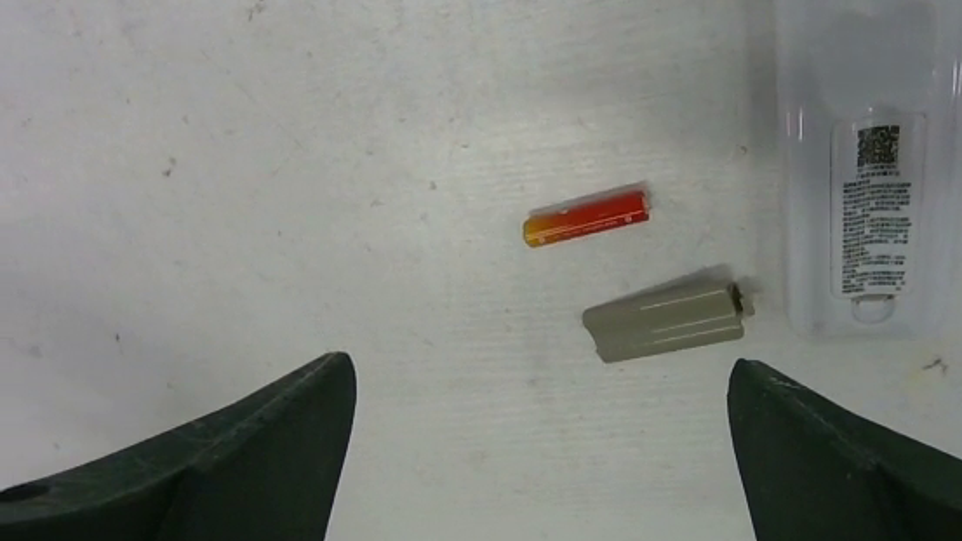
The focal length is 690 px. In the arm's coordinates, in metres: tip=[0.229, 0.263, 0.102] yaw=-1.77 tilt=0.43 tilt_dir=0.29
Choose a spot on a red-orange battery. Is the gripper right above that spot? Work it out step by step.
Red-orange battery: pixel (616, 207)
Spot straight below the gripper: (600, 212)
Error right in the picture ~ 0.005 m
Error up in the picture ~ 0.001 m
Picture right, in the arm's axes = (cos(yaw), sin(yaw)) = (cos(-1.77), sin(-1.77)) = (-0.198, -0.980)
Picture up, in the arm's axes = (-sin(yaw), cos(yaw)) = (0.980, -0.198)
Move = error right * picture right + error up * picture up = 0.005 * (-0.198, -0.980) + 0.001 * (0.980, -0.198) = (0.000, -0.005) m
New position = tip + move = (0.229, 0.263) + (0.000, -0.005) = (0.229, 0.258) m
Distance to move = sqrt(0.000**2 + (-0.005)**2) = 0.005 m
Lined up (within 0.02 m)? 0.005 < 0.02, so yes
